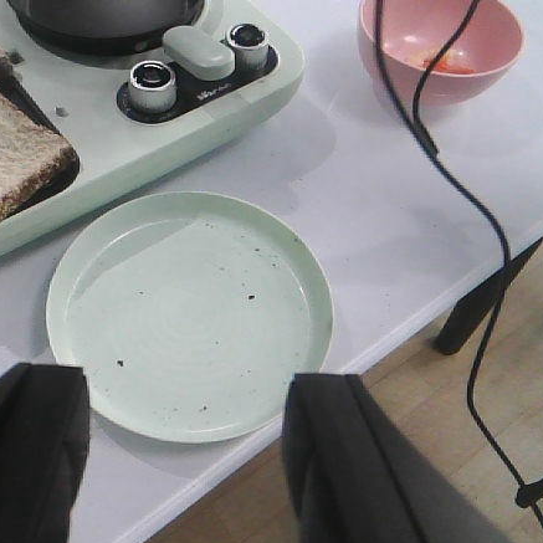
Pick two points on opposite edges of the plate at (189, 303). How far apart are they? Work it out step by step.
Physical size ≈ 17.9 cm
Opposite edges: (111, 211), (270, 420)
Apparent size = sqrt((270 - 111)^2 + (420 - 211)^2) = 263 px
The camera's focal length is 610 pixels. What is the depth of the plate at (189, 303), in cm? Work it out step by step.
Distance = focal length * physical size / apparent size = 610 * 17.9 / 263 = 41.5 cm
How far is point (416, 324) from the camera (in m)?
0.42
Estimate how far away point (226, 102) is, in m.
0.44
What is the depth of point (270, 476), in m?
1.11
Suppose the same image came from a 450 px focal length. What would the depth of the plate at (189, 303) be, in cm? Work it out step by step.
Distance = focal length * physical size / apparent size = 450 * 17.9 / 263 = 30.6 cm
